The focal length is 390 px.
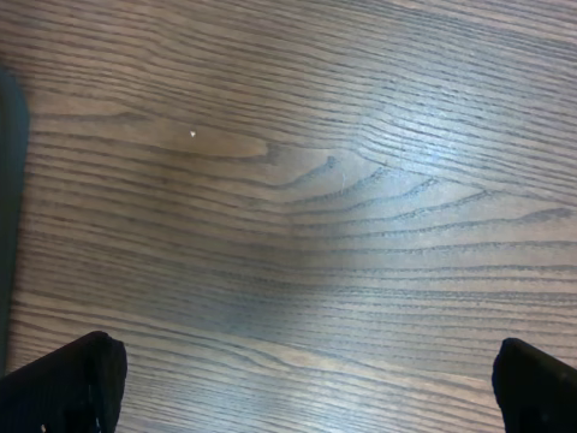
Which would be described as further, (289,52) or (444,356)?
(444,356)

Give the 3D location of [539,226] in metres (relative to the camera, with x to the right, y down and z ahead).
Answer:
(0.154, 0.006, 0.231)

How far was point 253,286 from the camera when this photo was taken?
9.60 inches

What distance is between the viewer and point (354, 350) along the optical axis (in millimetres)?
248

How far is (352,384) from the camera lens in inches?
9.88

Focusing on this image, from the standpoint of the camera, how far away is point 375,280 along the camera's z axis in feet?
0.79

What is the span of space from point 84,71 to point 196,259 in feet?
0.41

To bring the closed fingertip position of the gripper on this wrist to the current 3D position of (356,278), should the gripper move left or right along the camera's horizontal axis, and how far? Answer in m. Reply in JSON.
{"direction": "right", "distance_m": 0.039}

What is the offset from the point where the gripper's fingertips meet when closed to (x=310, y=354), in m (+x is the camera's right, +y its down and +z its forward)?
(0.011, 0.054, 0.154)

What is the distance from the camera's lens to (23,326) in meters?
0.25

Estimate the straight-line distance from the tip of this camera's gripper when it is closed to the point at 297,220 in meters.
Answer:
0.14

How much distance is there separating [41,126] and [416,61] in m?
0.22

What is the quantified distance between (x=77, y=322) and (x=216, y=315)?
8.9 centimetres

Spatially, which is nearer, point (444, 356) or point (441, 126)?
point (441, 126)

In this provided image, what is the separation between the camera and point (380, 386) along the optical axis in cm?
25.1

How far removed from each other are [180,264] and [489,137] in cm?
20.1

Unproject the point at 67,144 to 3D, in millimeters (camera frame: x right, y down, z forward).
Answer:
(-130, -42, 236)

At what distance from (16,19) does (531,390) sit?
29.2 centimetres

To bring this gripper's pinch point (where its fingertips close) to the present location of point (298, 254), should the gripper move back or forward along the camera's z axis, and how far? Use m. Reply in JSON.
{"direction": "forward", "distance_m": 0.145}

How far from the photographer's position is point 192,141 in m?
0.23

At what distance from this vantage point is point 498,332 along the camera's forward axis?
0.24 meters

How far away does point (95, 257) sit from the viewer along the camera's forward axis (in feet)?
0.81

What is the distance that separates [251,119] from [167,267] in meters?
0.10

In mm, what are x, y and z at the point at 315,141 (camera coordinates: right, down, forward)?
(16, -44, 229)
